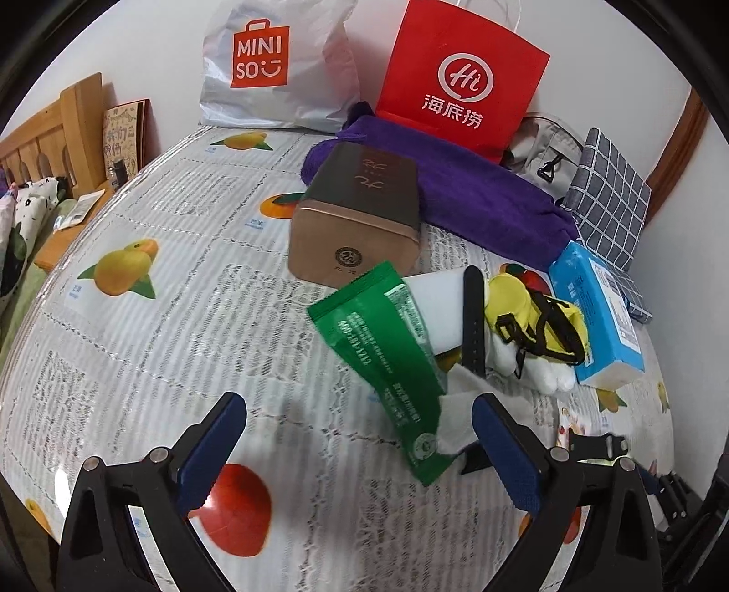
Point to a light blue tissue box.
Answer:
(597, 314)

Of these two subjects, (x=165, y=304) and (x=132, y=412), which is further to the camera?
(x=165, y=304)

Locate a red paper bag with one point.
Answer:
(460, 78)

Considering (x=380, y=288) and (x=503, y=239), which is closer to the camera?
(x=380, y=288)

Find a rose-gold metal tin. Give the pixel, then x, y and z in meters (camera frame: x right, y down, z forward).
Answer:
(356, 228), at (-0.002, -0.051, 0.158)

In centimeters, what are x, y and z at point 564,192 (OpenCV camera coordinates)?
(37.3, -22.6, 37.1)

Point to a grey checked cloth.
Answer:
[611,196]

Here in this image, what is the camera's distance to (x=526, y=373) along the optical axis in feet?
0.580

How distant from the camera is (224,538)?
0.097 metres

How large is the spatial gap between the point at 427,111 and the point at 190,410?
46.9cm

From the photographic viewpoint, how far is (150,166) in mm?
241

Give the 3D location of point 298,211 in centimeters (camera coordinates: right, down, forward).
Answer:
(-3.6, -6.2, 15.3)

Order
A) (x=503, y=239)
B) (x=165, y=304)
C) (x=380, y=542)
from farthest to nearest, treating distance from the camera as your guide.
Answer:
(x=503, y=239) > (x=165, y=304) > (x=380, y=542)

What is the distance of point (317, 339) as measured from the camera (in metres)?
0.176

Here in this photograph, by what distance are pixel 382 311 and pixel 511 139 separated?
0.433 metres

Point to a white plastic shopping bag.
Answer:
(274,64)

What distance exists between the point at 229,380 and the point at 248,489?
0.063 meters

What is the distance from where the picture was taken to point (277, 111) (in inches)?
11.78

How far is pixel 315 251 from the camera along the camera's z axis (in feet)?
0.573

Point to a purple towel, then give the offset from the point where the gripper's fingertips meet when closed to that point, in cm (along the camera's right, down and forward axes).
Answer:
(479, 191), offset (17.5, -21.8, 22.5)

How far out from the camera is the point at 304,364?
0.163 meters

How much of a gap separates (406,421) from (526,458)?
8.2 cm

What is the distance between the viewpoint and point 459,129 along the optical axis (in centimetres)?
35.1
